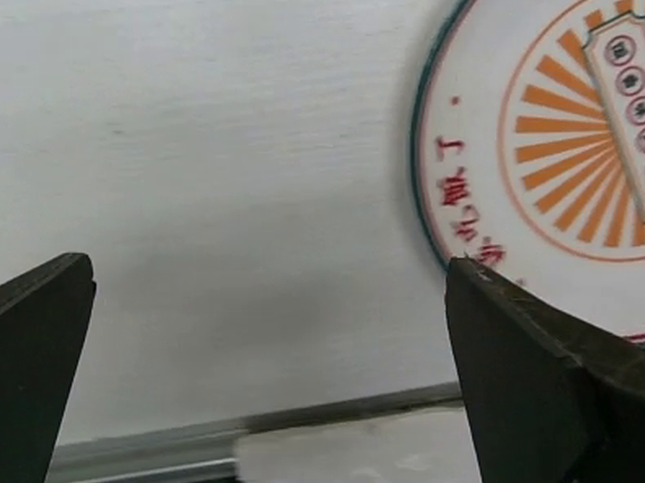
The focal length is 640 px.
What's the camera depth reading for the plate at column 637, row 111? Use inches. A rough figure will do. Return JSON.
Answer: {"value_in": 10}
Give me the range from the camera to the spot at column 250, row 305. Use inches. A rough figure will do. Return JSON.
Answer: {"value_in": 11}
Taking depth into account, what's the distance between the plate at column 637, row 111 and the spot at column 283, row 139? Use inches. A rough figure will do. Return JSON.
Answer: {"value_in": 5}
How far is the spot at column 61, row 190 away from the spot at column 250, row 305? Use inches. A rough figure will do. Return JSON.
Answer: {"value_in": 4}
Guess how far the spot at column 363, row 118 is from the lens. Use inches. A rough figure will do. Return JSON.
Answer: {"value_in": 10}
